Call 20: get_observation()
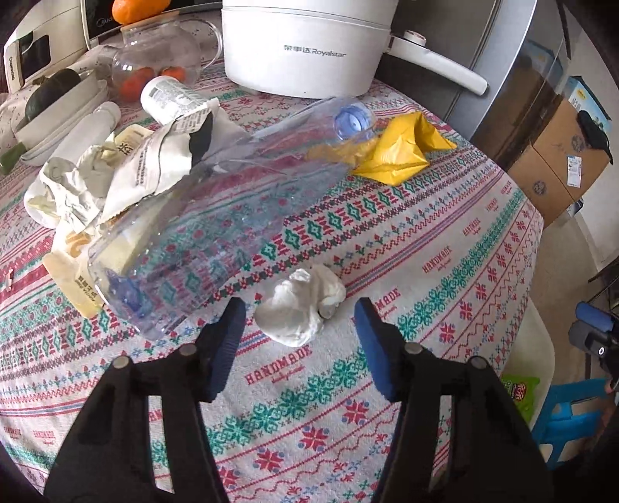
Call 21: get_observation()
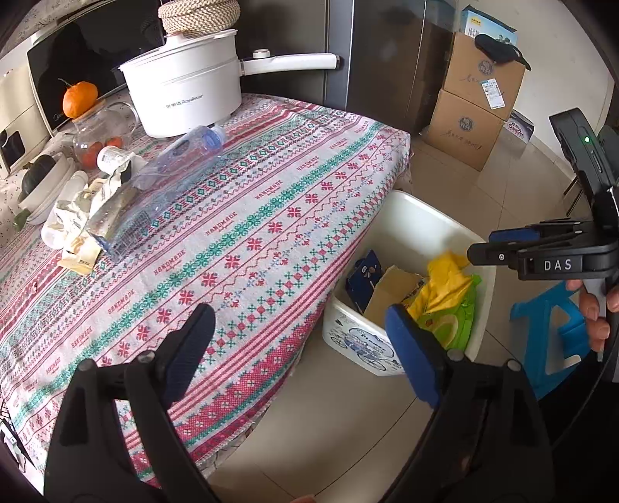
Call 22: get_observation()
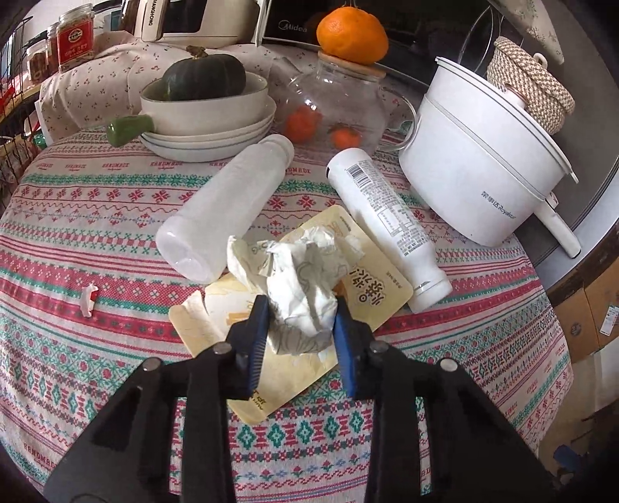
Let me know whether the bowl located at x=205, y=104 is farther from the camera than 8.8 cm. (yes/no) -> Yes.
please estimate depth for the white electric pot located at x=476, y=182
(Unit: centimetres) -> 19.4 cm.
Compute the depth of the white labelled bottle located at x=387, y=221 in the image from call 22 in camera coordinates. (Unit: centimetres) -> 18.1 cm.
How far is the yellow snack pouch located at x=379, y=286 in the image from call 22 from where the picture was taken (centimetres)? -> 16.1 cm.
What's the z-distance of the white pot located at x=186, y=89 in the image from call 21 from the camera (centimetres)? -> 29.0 cm.
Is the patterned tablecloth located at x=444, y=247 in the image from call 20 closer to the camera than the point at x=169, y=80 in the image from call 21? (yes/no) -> Yes.
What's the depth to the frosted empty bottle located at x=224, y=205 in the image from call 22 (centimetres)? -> 15.3 cm.
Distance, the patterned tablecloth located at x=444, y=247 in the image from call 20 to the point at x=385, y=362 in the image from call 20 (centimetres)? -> 14.2 cm.
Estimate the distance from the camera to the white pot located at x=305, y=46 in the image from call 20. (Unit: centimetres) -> 17.9 cm.
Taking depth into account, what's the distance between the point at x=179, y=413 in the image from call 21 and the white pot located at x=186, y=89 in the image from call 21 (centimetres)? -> 42.1 cm.
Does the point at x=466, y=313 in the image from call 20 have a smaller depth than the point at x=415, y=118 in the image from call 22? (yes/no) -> Yes.
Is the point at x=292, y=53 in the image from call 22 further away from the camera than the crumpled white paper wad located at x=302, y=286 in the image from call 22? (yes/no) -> Yes.
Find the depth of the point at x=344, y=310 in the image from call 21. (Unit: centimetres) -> 23.9 cm.
